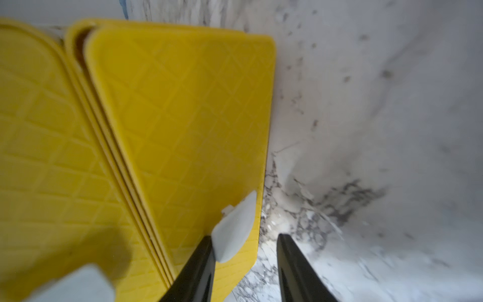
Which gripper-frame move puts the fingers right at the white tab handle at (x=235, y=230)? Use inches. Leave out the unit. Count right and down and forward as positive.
(-0.2, -0.1, 0.3)
